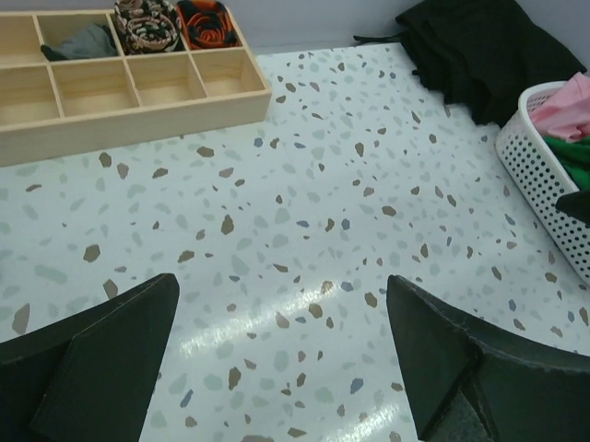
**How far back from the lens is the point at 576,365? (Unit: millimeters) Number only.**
61

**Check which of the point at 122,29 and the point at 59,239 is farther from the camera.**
point at 122,29

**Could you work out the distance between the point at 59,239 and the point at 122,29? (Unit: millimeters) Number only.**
254

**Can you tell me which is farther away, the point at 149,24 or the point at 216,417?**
point at 149,24

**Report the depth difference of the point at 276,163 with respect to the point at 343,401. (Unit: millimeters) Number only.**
101

